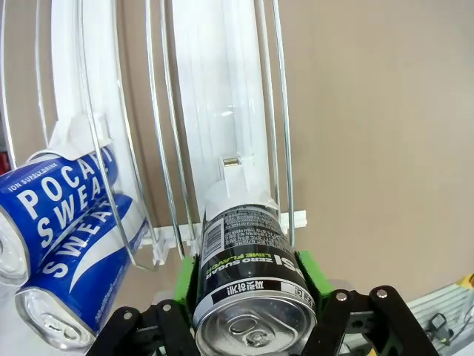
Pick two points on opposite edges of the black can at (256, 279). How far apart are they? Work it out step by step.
Real span ≈ 4.9 cm
Opposite edges: (198, 279), (305, 279)
Span in pixels = 305 - 198 = 107 px
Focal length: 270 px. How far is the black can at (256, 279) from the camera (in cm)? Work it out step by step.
Distance from the camera = focal length * real span / span in pixels = 270 * 4.9 / 107 = 12.4 cm
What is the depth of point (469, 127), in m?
0.231
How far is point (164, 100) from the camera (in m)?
0.202
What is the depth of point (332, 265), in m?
0.274
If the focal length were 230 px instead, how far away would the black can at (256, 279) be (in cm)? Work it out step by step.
Distance from the camera = focal length * real span / span in pixels = 230 * 4.9 / 107 = 10.5 cm
